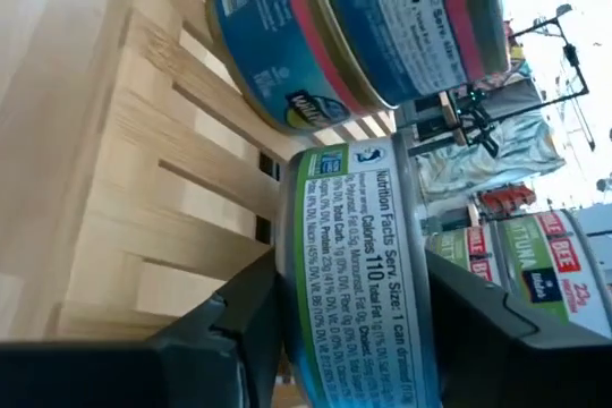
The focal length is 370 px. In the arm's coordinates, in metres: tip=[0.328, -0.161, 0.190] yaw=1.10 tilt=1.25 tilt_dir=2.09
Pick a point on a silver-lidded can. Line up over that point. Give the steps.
Silver-lidded can: at (362, 266)
Spot straight below the gripper: (13, 338)
Offset right in the picture ~ -0.022 m (measured parallel to the ground, though from here the point appears right of the landing spot)
Offset up in the picture ~ -0.011 m (measured parallel to the ground, though from here the point appears above the landing spot)
Picture right, in the arm's axes = (cos(yaw), sin(yaw)) = (cos(1.10), sin(1.10)) = (0.454, 0.891)
Picture up, in the arm's axes = (-sin(yaw), cos(yaw)) = (-0.891, 0.454)
Move = offset right * picture right + offset up * picture up = -0.022 * (0.454, 0.891) + (-0.011) * (-0.891, 0.454) = (0.000, -0.025) m
Goal = tip + move = (0.328, -0.161) + (0.000, -0.025) = (0.328, -0.186) m
Distance to move = sqrt(0.000**2 + (-0.025)**2) = 0.025 m
Lined up before moving (within 0.02 m)? 0.025 >= 0.02, so no
